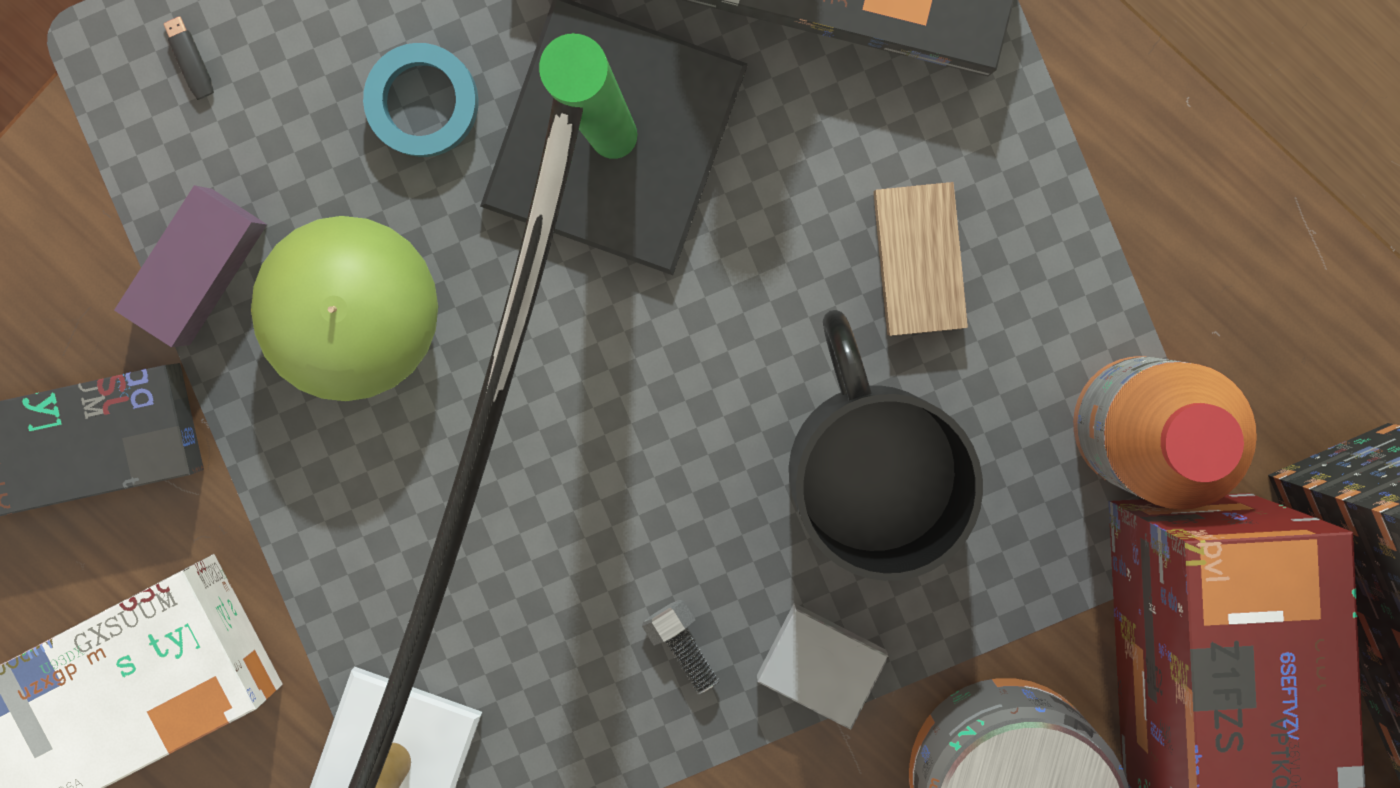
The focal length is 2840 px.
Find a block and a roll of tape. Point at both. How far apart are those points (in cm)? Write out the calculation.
Block: at (822, 666), depth ≈ 123.5 cm
Roll of tape: at (389, 74), depth ≈ 123.1 cm
Gap in the image plane ≈ 31.8 cm
Depth gap = 123.5 − 123.1 = 0.4 cm
Straight-line distance = √(gap in the image plane² + depth gap²) = √(31.8² + 0.4²) = 31.8 cm
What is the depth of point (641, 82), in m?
1.235
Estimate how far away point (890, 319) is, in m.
1.236
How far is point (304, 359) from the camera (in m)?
1.188
